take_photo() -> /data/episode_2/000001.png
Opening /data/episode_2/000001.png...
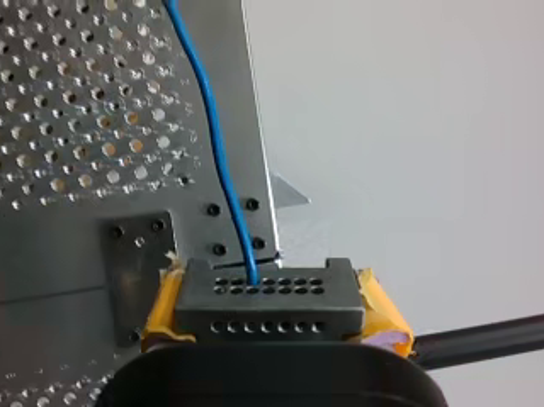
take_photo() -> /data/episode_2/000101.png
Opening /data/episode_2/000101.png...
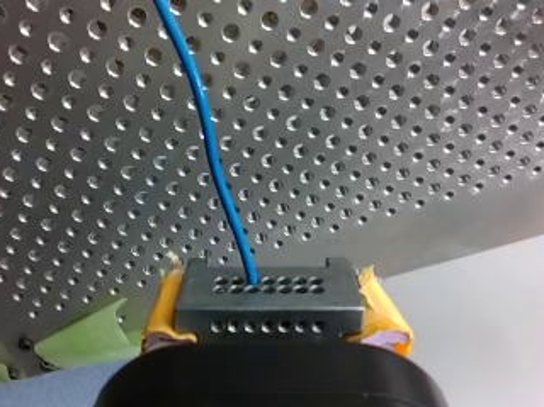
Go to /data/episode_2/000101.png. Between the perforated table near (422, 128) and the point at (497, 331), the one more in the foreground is the perforated table near (422, 128).
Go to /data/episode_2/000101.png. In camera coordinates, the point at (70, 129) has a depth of twenty-seven centimetres.
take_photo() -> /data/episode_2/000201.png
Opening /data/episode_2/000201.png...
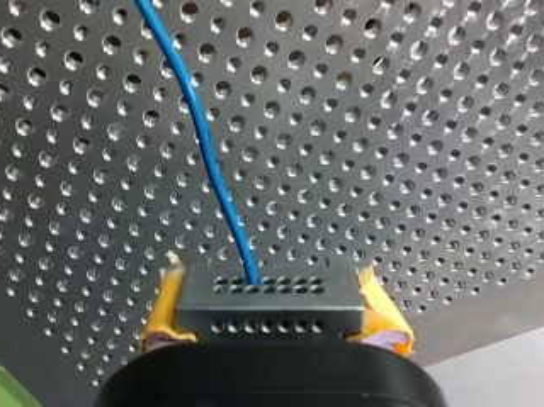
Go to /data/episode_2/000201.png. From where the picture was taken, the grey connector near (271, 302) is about eleven centimetres away.
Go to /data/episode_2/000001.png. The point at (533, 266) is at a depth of forty-five centimetres.
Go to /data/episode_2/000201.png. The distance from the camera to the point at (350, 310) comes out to eleven centimetres.
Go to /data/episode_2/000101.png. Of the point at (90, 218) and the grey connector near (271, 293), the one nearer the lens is the grey connector near (271, 293).
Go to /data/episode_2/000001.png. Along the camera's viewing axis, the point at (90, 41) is thirty-seven centimetres out.
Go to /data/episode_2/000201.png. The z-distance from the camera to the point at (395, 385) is eight centimetres.
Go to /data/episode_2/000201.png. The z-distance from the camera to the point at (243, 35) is twenty-five centimetres.
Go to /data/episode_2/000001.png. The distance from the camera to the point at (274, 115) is forty-one centimetres.
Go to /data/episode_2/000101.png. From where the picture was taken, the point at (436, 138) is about thirty-two centimetres away.
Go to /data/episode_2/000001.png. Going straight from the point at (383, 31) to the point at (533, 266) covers twenty-four centimetres.
